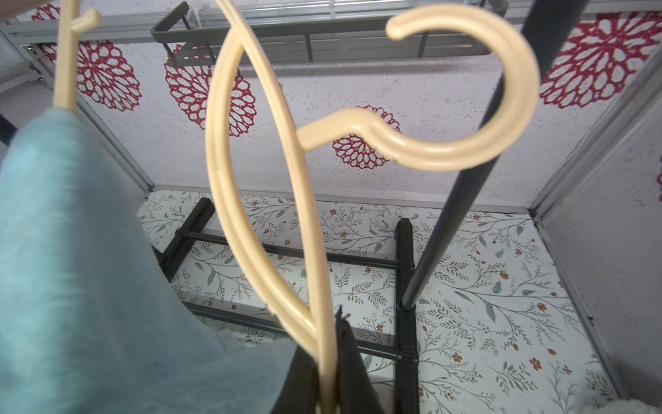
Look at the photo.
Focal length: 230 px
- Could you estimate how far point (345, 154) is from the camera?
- Somewhere near 60.7 cm.
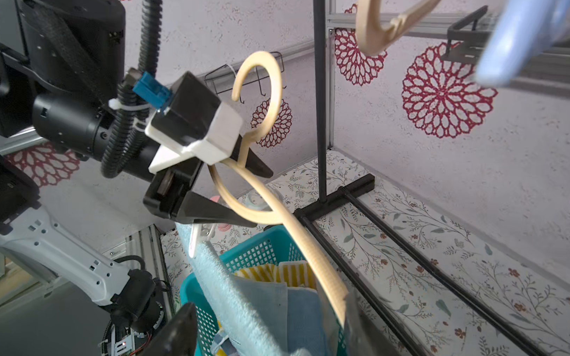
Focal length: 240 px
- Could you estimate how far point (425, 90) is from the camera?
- Somewhere near 62.4 cm.
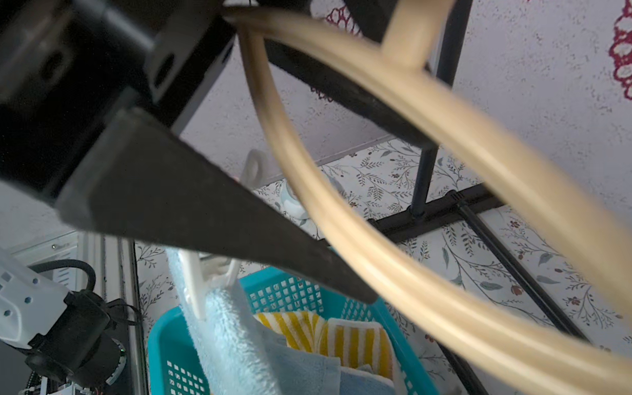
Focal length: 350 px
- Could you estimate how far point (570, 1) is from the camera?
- Somewhere near 55.8 cm.
